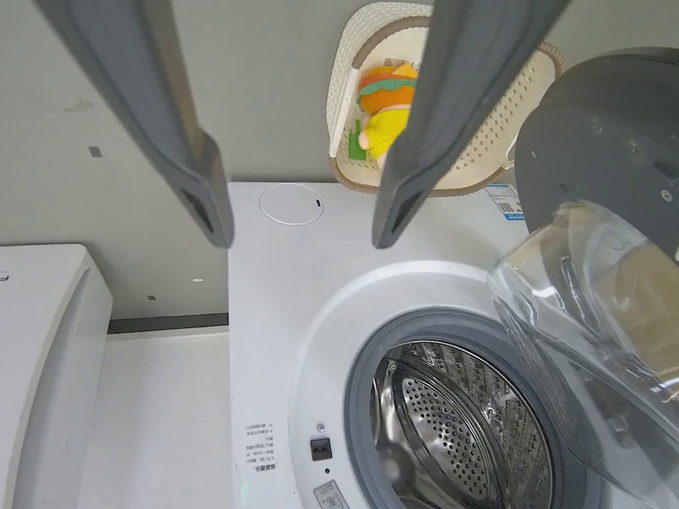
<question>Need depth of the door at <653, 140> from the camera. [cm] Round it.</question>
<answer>18 centimetres.</answer>
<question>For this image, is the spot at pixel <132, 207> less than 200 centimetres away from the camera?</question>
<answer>Yes.</answer>
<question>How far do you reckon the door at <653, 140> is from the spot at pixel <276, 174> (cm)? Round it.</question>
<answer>56 centimetres.</answer>
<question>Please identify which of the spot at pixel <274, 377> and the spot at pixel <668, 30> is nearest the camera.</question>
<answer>The spot at pixel <274, 377>.</answer>
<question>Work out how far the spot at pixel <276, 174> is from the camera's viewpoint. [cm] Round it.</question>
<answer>66 centimetres.</answer>
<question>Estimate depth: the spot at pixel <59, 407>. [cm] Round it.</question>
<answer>52 centimetres.</answer>
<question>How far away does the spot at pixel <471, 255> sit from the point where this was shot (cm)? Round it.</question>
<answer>61 centimetres.</answer>
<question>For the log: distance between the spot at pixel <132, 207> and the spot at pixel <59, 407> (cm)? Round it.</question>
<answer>37 centimetres.</answer>
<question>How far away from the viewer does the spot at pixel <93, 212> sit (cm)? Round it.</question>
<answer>63 centimetres.</answer>
